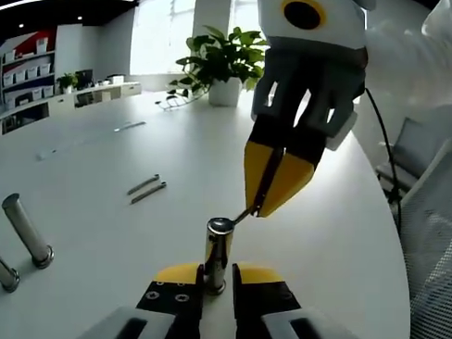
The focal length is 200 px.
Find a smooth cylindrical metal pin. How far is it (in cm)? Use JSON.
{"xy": [221, 227], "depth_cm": 9.8}
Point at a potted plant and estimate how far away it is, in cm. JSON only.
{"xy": [221, 63], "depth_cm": 66.2}
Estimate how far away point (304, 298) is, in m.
0.115
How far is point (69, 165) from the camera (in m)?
0.261
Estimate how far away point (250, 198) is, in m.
0.129
